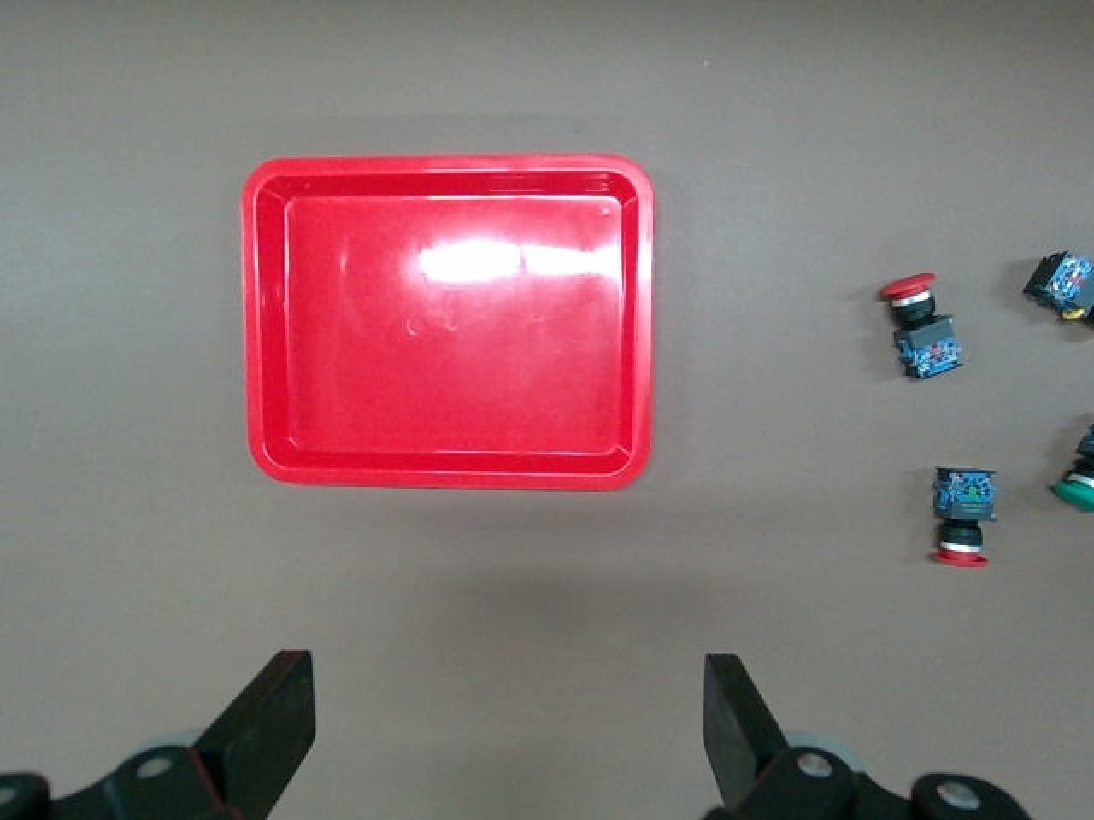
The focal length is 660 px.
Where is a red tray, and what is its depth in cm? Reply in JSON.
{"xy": [450, 169], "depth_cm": 51.8}
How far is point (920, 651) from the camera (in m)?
0.562
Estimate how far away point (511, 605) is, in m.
0.577
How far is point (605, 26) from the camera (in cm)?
52.7
